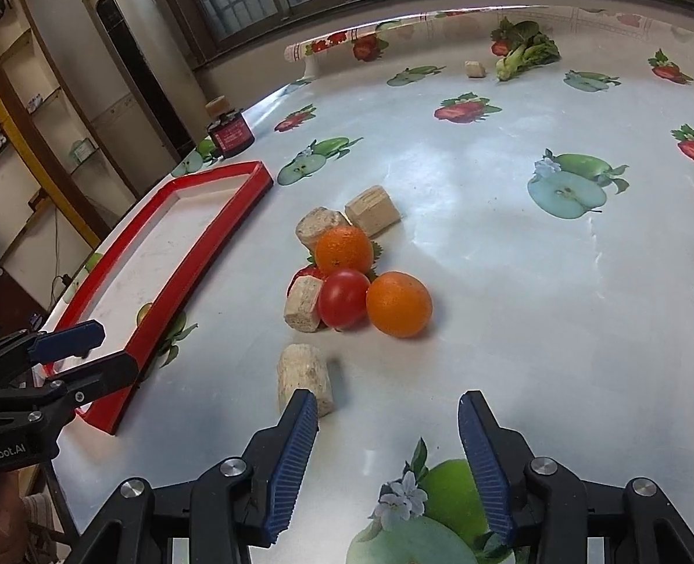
For this image, determine the depth of the spot at (100, 187). Roughly 1768 mm from the viewpoint.
For this image, determine the depth of the spot at (387, 361). Roughly 187 mm from the viewpoint.
For this image, determine the depth of the spot at (382, 61). Roughly 575 mm from the viewpoint.
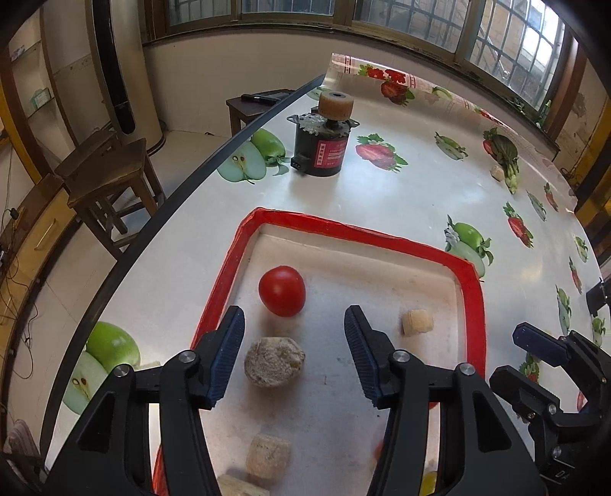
For this image, determine the depth of the spot at (254, 67). Roughly 1066 mm from the viewpoint.
For this image, determine the depth of the spot at (214, 279). Roughly 175 mm from the viewpoint.
For this image, determine the depth of the spot at (238, 141). Roughly 244 mm from the viewpoint.
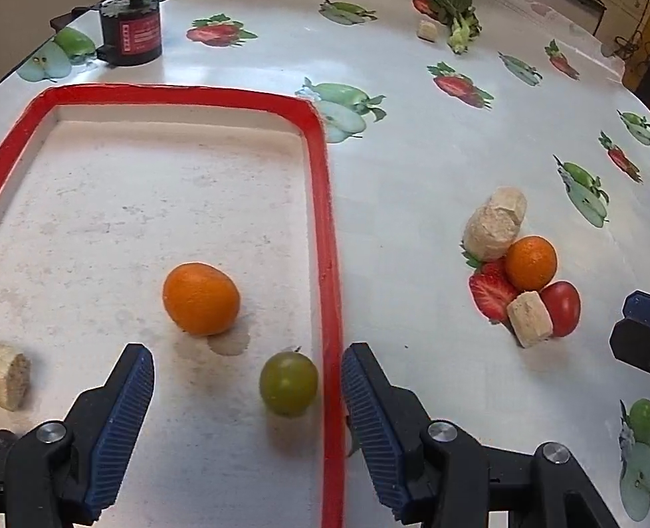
For this image, determine the depth of the spot at (597, 283). Roughly 283 mm from the viewpoint.
For this image, determine the depth of the spot at (25, 113). Roughly 212 mm from the viewpoint.
For this image, determine the depth of the spot at (485, 384). Roughly 212 mm from the viewpoint.
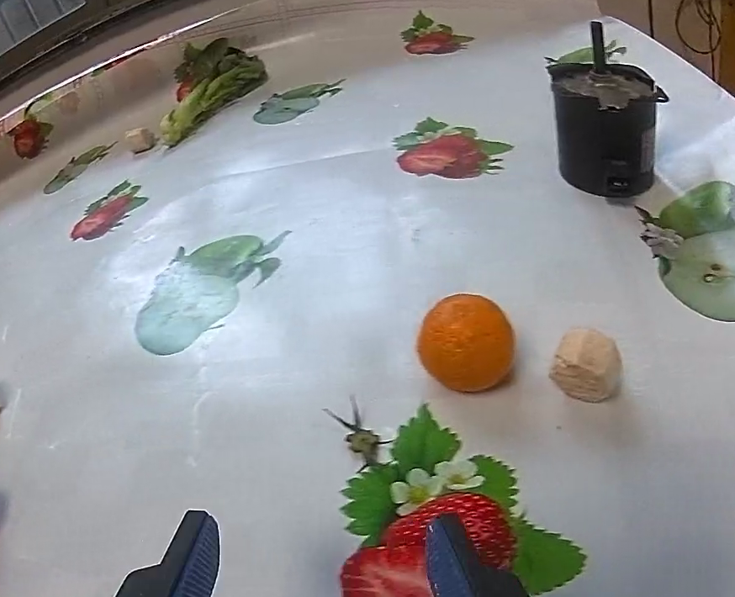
For this image, determine the depth of the spot at (192, 441). Roughly 196 mm from the viewpoint.
For this image, determine the depth of the spot at (348, 365). Roughly 210 mm from the viewpoint.
For this image, determine the depth of the spot at (671, 391). Roughly 168 mm from the viewpoint.
